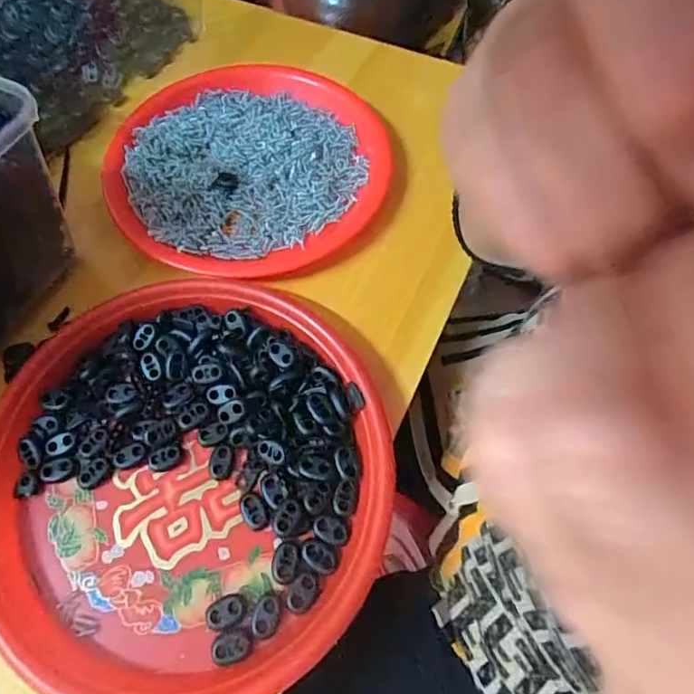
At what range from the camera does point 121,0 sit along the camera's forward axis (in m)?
0.49

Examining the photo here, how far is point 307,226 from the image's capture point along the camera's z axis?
40.4 cm

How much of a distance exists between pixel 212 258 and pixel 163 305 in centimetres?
5.4

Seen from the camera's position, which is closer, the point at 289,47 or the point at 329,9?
the point at 289,47

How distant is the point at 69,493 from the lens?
0.31m

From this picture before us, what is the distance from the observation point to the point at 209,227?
1.295 feet

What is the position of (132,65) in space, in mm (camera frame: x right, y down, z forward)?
(-215, -284, 479)

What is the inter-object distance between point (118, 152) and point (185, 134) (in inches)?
2.36

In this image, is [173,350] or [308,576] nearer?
[308,576]

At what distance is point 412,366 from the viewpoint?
37.3cm

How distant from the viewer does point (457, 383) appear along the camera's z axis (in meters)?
0.44

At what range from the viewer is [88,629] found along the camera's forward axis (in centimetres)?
29.0

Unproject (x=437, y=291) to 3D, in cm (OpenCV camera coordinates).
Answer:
(6.6, -4.3, 39.6)

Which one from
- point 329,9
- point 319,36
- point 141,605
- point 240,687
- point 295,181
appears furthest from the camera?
point 329,9

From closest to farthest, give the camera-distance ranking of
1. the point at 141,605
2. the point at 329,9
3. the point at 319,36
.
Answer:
the point at 141,605 < the point at 319,36 < the point at 329,9

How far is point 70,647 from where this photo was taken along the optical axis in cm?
27.9

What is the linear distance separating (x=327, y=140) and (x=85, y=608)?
37.5cm

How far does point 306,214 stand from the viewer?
406 millimetres

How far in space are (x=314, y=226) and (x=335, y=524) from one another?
21.4cm

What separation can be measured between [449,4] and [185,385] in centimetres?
123.7

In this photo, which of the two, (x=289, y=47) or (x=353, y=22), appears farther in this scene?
(x=353, y=22)

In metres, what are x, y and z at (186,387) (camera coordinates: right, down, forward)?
(-0.103, 0.025, 0.331)

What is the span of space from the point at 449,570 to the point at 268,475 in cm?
13.8
